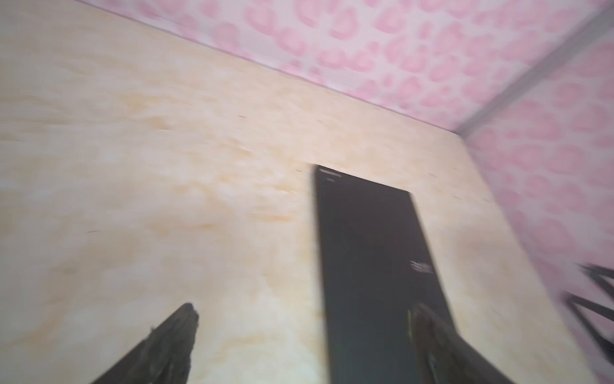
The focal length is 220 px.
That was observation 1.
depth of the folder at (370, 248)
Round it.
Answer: Around 38 centimeters.
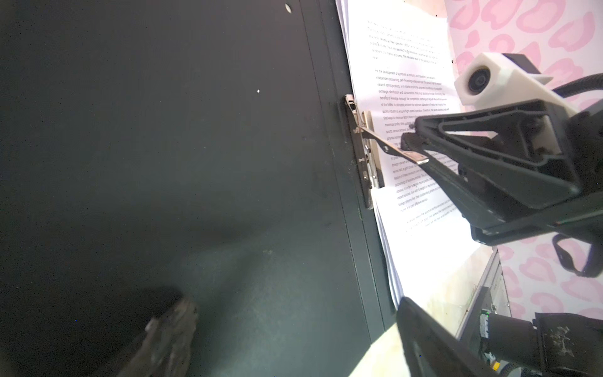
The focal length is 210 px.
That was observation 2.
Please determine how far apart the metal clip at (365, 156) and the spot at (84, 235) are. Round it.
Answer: Approximately 19 centimeters.
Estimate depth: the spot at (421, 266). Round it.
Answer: Approximately 25 centimeters.
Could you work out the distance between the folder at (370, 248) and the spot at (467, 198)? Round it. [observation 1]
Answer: I'd say 39 centimeters.
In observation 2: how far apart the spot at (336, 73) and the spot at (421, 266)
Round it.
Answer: Just about 22 centimeters.
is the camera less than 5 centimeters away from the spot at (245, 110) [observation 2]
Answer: Nope.
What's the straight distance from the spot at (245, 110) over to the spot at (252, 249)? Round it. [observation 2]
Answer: It comes to 8 centimeters.
